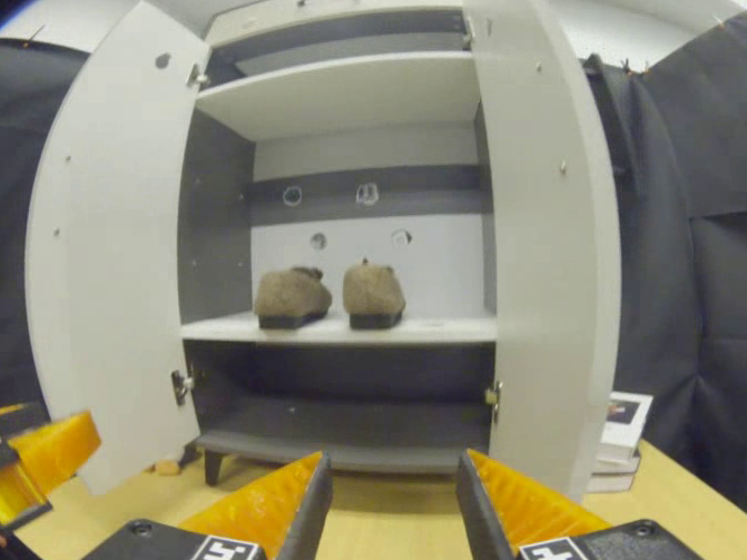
> In the real world, how wide is the shoe at pixel (x=373, y=297)? Roughly is fine.
Approximately 70 mm.
> please estimate depth for the shoe at pixel (x=373, y=297)
Roughly is fine.
Approximately 405 mm.
